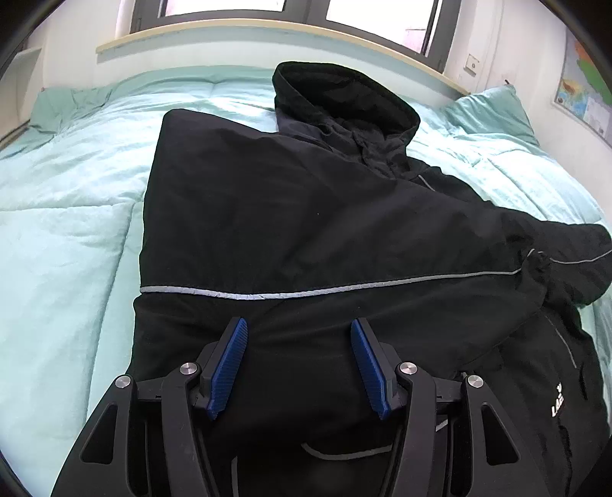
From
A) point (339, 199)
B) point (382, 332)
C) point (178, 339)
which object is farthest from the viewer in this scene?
point (339, 199)

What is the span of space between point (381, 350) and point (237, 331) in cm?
6.1

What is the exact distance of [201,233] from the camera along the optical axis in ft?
0.39

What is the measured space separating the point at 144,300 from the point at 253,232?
71 mm

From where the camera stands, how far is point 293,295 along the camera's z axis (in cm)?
12.3

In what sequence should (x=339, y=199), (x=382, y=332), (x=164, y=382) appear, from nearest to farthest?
(x=164, y=382) < (x=382, y=332) < (x=339, y=199)

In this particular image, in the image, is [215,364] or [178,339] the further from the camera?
[178,339]

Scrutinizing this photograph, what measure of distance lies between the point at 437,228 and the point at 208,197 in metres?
0.17

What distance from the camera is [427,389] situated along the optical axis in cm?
6.0

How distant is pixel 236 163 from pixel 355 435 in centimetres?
16.6

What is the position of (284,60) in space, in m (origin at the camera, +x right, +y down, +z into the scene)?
(-0.047, -0.556, 0.477)

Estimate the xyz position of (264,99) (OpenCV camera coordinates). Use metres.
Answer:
(-0.075, -0.335, 0.404)

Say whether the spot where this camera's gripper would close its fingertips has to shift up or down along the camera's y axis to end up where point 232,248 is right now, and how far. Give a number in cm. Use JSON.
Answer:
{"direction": "up", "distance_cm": 4.1}

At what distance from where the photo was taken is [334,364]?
103 mm

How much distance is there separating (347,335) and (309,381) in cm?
3.2

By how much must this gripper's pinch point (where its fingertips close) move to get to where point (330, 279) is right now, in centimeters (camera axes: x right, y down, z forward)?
(1.7, -2.4, 0.1)

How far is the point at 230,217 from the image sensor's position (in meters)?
0.13

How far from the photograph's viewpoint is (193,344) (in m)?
0.10

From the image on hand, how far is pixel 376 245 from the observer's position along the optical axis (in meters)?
0.15

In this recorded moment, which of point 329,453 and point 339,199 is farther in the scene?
point 339,199

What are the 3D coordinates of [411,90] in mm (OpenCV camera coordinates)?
(376, -581, 581)

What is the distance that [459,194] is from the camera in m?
0.26

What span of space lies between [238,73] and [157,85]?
0.679ft

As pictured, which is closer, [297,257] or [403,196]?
[297,257]

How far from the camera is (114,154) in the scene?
189mm

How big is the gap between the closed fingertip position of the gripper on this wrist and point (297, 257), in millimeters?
36

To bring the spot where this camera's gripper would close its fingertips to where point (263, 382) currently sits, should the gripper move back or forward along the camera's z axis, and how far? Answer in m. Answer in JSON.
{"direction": "back", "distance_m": 0.037}
